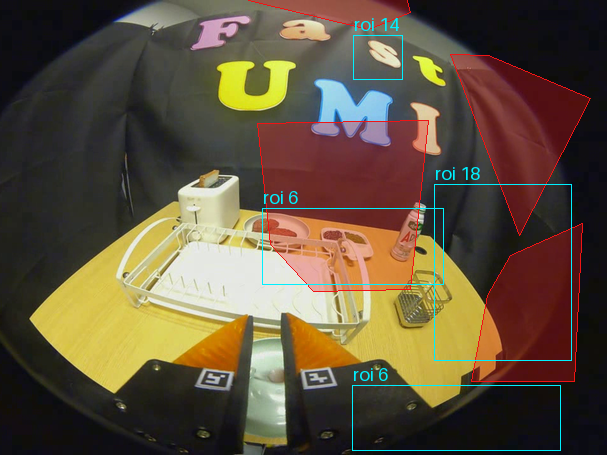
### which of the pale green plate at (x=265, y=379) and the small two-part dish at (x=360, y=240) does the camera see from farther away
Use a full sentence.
Between the pale green plate at (x=265, y=379) and the small two-part dish at (x=360, y=240), the more distant from the lens is the small two-part dish.

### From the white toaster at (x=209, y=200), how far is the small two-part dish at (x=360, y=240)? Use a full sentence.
A string stretched from the white toaster at (x=209, y=200) to the small two-part dish at (x=360, y=240) would measure 46 cm.

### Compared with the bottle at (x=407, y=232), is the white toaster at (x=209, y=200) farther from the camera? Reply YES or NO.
NO

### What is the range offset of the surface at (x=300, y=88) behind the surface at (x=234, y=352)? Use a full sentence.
In this image, the surface at (x=300, y=88) is behind the surface at (x=234, y=352) by roughly 59 cm.

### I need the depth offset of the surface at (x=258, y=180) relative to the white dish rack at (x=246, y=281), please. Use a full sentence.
The range offset of the surface at (x=258, y=180) beyond the white dish rack at (x=246, y=281) is 42 cm.

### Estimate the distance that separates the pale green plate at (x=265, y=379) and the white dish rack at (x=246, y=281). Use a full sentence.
A straight line from the pale green plate at (x=265, y=379) to the white dish rack at (x=246, y=281) would be 23 cm long.

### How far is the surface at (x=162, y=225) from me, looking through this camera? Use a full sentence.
The surface at (x=162, y=225) appears at a camera distance of 58 cm.

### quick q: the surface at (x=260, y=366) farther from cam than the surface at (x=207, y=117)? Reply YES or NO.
NO

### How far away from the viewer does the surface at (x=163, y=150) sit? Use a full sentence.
By my estimate, the surface at (x=163, y=150) is 69 cm from the camera.

